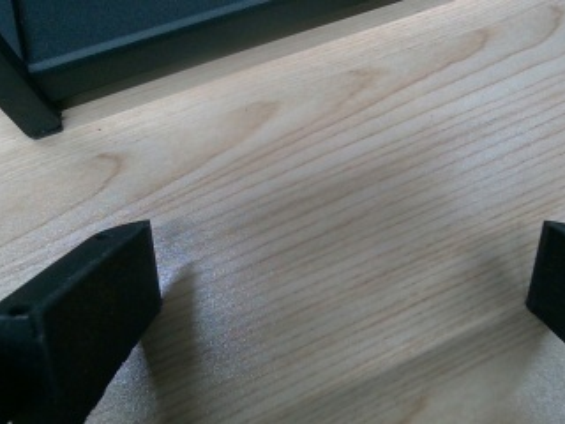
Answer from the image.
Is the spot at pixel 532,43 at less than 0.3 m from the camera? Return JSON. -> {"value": true}
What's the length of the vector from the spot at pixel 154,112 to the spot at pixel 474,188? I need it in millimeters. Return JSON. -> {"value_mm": 136}
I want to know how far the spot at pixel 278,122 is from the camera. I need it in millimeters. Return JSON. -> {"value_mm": 163}
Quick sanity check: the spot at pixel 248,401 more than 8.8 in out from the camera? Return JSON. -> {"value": false}
